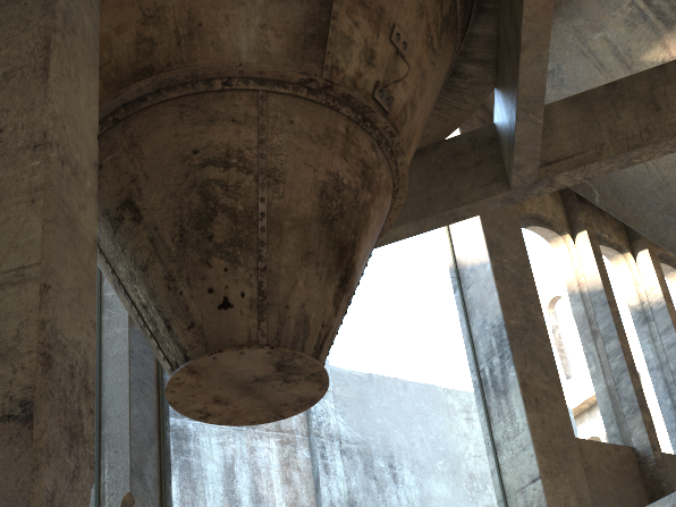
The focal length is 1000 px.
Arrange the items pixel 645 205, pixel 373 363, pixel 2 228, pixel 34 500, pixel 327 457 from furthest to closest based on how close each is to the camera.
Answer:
pixel 327 457, pixel 373 363, pixel 645 205, pixel 2 228, pixel 34 500

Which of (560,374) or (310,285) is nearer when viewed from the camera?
(310,285)

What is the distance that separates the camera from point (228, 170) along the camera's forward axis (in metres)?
4.85

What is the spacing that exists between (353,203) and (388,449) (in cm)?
4880

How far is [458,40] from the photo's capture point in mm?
6406

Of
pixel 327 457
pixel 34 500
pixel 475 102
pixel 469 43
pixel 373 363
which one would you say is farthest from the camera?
pixel 327 457

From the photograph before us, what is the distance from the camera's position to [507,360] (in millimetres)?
9619

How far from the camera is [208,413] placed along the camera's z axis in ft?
16.8

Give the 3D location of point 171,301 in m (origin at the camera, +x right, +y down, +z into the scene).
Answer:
(-0.81, 0.23, 4.84)

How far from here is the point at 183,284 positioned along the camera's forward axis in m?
4.81

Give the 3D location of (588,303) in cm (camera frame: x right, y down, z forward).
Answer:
(273, 55, 1094)

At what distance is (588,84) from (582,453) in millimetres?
3980

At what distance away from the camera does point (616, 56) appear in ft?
34.8

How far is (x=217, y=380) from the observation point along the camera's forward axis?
485cm

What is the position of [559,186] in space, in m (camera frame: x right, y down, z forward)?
(1.60, -0.47, 7.28)

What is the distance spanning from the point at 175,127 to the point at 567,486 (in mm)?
5677

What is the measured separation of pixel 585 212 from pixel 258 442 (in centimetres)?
3984

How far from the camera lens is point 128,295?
16.7 ft

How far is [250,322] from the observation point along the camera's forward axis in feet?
15.5

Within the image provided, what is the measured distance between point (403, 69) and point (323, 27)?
2.00 ft

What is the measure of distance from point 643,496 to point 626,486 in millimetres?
216

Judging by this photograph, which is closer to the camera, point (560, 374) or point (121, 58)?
point (121, 58)

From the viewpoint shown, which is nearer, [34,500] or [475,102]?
[34,500]
